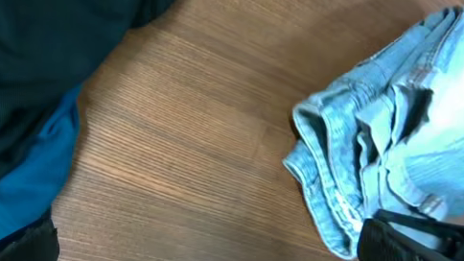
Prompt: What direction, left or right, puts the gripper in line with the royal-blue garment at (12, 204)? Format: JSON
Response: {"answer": "left"}

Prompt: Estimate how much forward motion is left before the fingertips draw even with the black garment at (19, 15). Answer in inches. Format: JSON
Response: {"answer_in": 4.6}

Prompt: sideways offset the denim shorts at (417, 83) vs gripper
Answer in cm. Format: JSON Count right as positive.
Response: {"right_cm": 19.6}

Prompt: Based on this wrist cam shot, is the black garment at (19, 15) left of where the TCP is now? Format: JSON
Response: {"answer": true}

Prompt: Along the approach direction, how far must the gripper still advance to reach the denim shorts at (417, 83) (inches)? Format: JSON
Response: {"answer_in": 8.2}

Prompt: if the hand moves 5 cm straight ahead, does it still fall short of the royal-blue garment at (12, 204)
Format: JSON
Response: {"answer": true}

